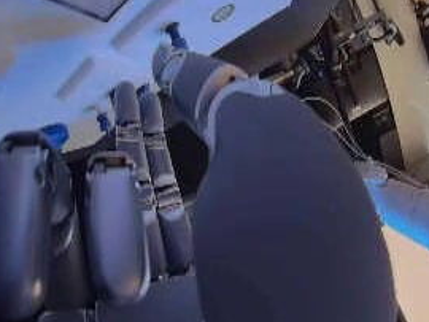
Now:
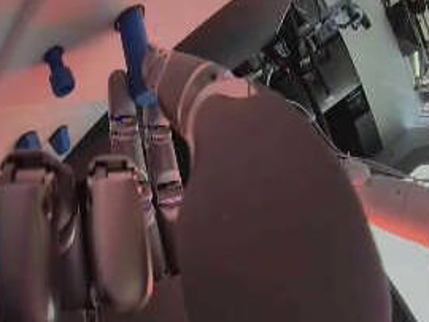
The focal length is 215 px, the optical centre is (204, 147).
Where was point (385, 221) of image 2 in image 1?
[395, 222]
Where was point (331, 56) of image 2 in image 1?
[362, 67]
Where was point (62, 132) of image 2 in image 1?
[143, 88]
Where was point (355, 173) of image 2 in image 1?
[372, 174]
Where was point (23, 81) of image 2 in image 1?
[142, 38]
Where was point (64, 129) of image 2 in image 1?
[145, 86]
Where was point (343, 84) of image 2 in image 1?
[372, 97]
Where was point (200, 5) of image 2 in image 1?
[263, 8]
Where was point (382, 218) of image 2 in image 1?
[392, 219]
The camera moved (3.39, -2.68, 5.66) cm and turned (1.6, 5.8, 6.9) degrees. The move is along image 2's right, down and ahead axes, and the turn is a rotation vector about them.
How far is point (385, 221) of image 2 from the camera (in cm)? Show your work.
Same point in image 1: (395, 222)
Lens distortion: too large to triangulate
Depth by eye ≈ 32.7 cm
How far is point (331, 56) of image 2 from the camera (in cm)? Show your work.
Same point in image 1: (362, 67)
Lens distortion: too large to triangulate
Depth by eye ≈ 130.6 cm
